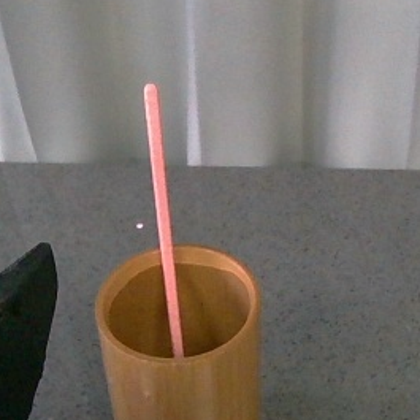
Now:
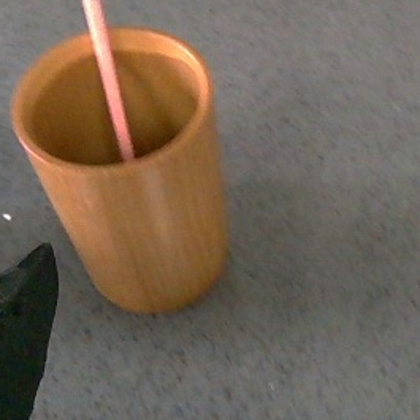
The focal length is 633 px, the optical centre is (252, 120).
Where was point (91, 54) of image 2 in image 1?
[157, 264]
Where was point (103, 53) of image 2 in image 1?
[168, 263]
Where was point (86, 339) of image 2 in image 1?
out of view
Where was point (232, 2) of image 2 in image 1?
[259, 229]
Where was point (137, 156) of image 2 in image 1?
[182, 360]
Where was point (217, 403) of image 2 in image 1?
out of view
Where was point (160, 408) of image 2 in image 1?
out of view
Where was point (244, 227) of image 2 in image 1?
out of view
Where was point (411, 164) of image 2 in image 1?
out of view
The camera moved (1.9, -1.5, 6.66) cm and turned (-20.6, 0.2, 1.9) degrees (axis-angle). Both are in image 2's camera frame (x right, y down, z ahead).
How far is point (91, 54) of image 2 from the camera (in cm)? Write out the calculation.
Match in image 1: (157, 264)
Lens distortion: small
With the camera's turn undone = (157, 264) rotated by (20.6, -0.2, -1.9) degrees = (157, 37)
Parallax in x = 157 - 91 = 66 px
Pixels from centre = 157 - 252 = -95 px
Depth = (focal length × move right - pixels from centre × move ahead) / parallax = (633 × 1.9 - (-95) × 6.66) / 66 = (1202.7 - (-632.7)) / 66 = 1835.4 / 66 = 27.8 cm
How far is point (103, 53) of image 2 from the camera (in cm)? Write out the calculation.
Match in image 1: (168, 263)
Lens distortion: small
With the camera's turn undone = (168, 263) rotated by (20.6, -0.2, -1.9) degrees = (168, 35)
Parallax in x = 168 - 103 = 65 px
Pixels from centre = 168 - 252 = -84 px
Depth = (focal length × move right - pixels from centre × move ahead) / parallax = (633 × 1.9 - (-84) × 6.66) / 65 = (1202.7 - (-559.44)) / 65 = 1762.14 / 65 = 27.1 cm
